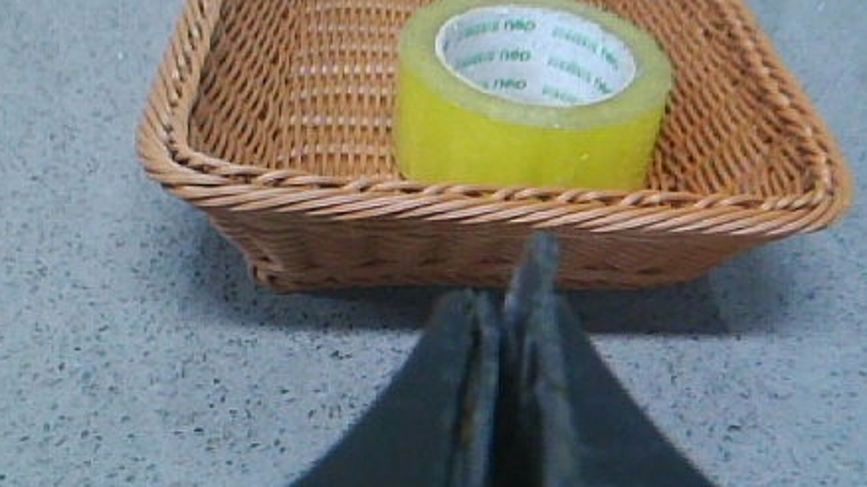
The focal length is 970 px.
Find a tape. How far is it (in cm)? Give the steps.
Pixel: (495, 107)
Endpoints: (398, 83), (665, 95)
Size in the image = √((665 - 398)² + (95 - 83)²) = 267 px
True size ≈ 10.2 cm
Distance from the camera = focal length × true size / size in the image = 970 × 10.2 / 267 = 37.1 cm
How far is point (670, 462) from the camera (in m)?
0.080
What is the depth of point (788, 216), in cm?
31.7
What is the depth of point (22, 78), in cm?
44.4
